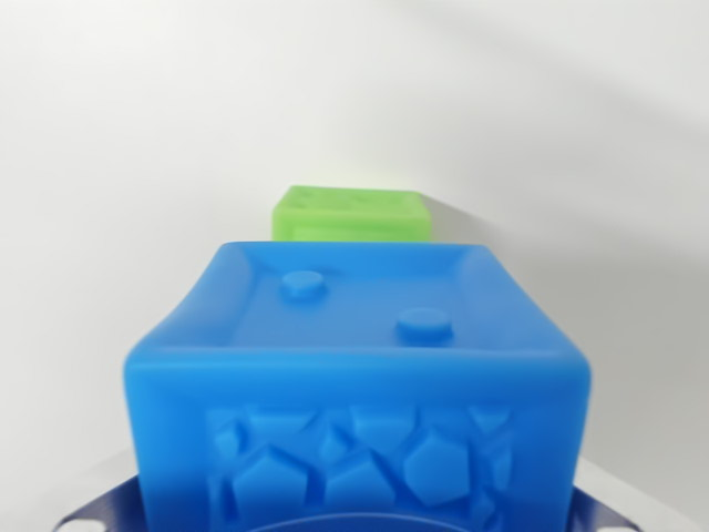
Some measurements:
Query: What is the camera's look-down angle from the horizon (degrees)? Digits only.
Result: 75
